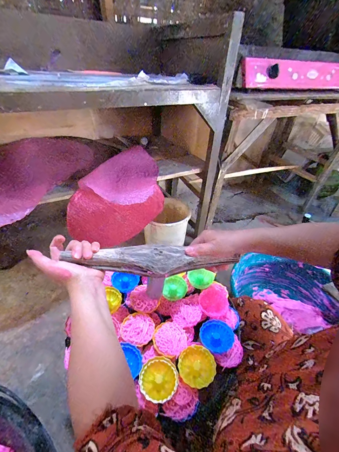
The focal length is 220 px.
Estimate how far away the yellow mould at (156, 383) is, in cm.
35.5
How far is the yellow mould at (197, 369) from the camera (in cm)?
37.2
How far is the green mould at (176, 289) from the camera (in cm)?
50.2
